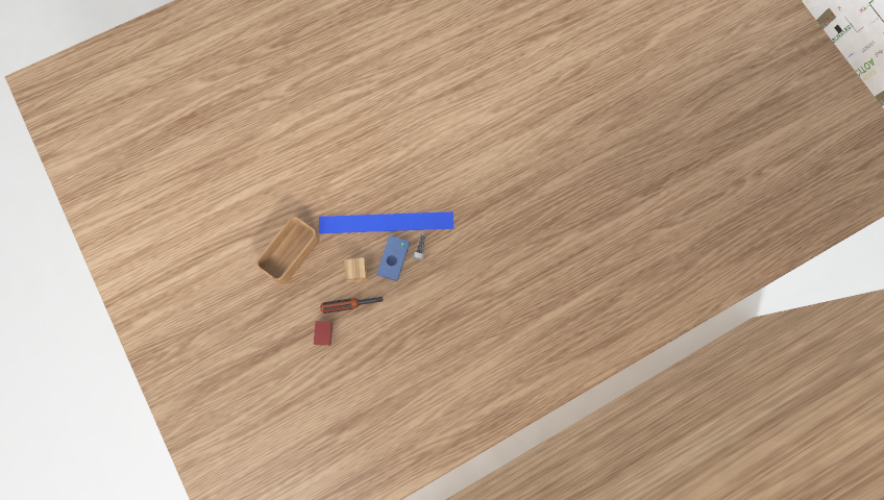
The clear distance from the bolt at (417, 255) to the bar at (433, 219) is 0.01 meters.
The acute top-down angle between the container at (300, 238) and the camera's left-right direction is 55 deg.
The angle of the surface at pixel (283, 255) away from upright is 90 deg.
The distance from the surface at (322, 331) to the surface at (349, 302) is 0.06 meters.
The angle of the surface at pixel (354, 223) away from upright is 90 deg.
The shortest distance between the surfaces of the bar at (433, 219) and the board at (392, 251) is 0.01 meters.
